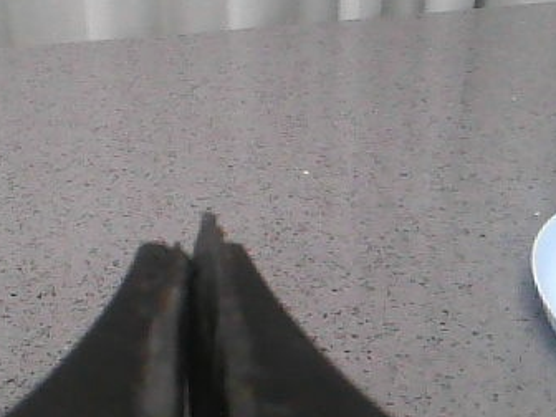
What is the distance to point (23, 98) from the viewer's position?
24.72 inches

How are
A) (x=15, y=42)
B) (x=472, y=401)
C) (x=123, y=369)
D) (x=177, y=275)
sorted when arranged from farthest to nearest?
(x=15, y=42), (x=472, y=401), (x=177, y=275), (x=123, y=369)

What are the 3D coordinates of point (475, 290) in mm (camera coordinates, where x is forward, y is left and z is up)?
(426, -98, -40)

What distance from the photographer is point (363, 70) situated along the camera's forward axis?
2.195 feet

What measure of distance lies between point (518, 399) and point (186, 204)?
216 mm

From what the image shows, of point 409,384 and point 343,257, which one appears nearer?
point 409,384

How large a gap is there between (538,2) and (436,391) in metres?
0.561

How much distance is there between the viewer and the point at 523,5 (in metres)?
0.808

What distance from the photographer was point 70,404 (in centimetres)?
7.3

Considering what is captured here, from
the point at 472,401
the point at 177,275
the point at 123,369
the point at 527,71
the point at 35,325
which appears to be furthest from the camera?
the point at 527,71

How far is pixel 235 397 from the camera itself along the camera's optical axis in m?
0.080

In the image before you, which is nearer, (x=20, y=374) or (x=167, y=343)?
(x=167, y=343)

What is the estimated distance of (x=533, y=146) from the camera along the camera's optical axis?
55.6cm

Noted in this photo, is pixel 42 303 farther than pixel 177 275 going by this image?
Yes

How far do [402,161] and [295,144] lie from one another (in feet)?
0.238

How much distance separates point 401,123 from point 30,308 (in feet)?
0.977

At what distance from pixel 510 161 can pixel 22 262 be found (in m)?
0.310

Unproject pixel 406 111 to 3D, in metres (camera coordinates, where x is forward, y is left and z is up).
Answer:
(0.601, -0.093, 0.071)

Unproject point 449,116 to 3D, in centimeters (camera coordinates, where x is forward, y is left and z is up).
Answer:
(59.6, -12.2, 6.7)

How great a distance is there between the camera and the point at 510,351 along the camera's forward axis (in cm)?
39.0

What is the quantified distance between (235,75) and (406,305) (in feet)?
1.017

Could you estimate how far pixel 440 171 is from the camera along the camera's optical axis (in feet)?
1.731

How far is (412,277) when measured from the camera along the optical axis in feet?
1.424
